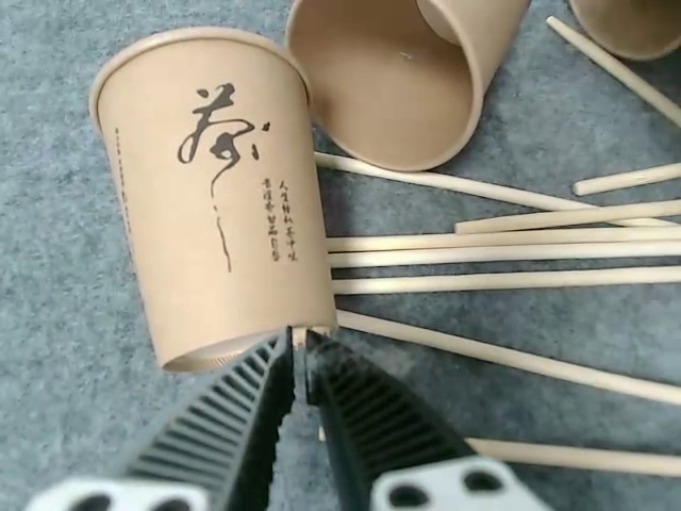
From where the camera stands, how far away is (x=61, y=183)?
15.2 centimetres

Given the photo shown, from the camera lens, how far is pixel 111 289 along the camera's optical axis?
0.469 ft

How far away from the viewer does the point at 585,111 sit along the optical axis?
0.504ft

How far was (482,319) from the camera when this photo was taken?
140 millimetres

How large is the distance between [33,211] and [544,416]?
0.163 m

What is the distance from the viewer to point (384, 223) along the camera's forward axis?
14.4 centimetres

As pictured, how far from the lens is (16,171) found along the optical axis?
15.4 cm

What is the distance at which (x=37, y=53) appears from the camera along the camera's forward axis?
0.165 metres

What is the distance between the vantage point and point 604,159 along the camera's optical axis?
0.149 m

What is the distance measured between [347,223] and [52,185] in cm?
9.3

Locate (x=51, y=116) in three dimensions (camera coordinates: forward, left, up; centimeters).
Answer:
(15.8, 9.0, 4.3)

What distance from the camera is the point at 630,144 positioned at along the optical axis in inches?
5.92

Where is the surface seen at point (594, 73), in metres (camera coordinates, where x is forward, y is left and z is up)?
(0.157, -0.086, 0.057)

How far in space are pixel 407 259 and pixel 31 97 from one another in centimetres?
13.4

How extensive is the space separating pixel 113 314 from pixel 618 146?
0.161 meters

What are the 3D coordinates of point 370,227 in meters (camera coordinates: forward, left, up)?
(0.144, -0.012, 0.007)

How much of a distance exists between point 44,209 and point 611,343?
0.569 feet
